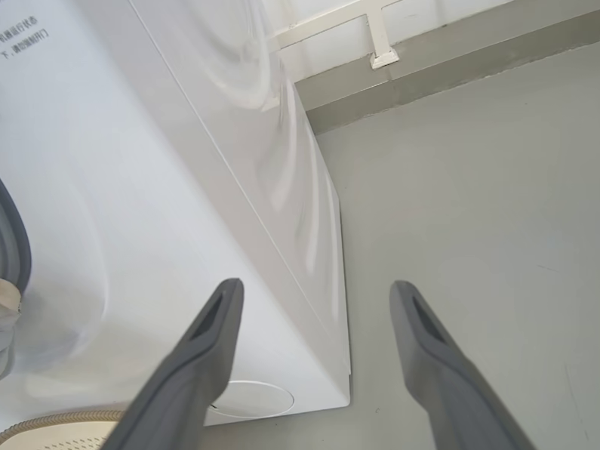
What's the distance from my viewpoint to pixel (387, 373)? (in centimetres) Leave out the unit.
Answer: 44.5
Give me the depth of the washing machine at (124, 186). (in centimetres) Leave out the unit.
Answer: 21.9
Distance between pixel (346, 133) and the washing machine at (124, 186) please
(in centimetres) Leave out the unit.
Answer: 73.2
What depth would a depth sensor at the camera report for pixel (69, 219)? (in centimetres) Leave out the unit.
Answer: 26.2
How far apart, point to point, are pixel (419, 20) and pixel (69, 219)? (in centimetres) Leave out the unit.
Answer: 95.6
Depth reading at pixel (352, 79)? (in centimetres) Leave out the unit.
Answer: 91.0
Please verify whether the lens is less than 210 centimetres from pixel (346, 133).
Answer: Yep
distance from camera to pixel (176, 87)? (in centimetres) Leave out the unit.
Answer: 22.1
